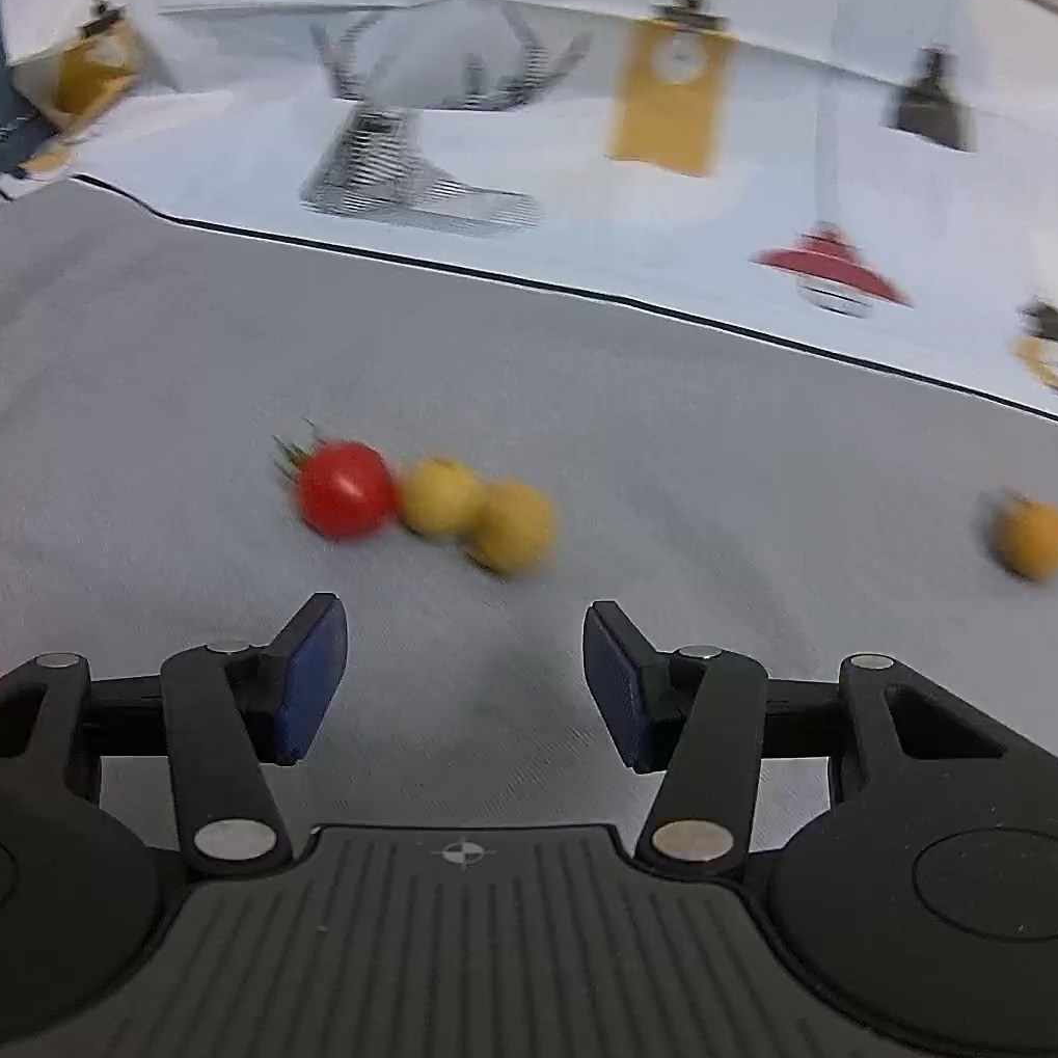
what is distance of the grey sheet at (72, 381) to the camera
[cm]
It's 28.5 centimeters away.

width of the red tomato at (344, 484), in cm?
My estimate is 3.1 centimeters.

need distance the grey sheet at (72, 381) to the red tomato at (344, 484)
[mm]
Close to 135 millimeters.

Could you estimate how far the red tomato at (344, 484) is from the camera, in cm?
Around 23.9 centimeters.

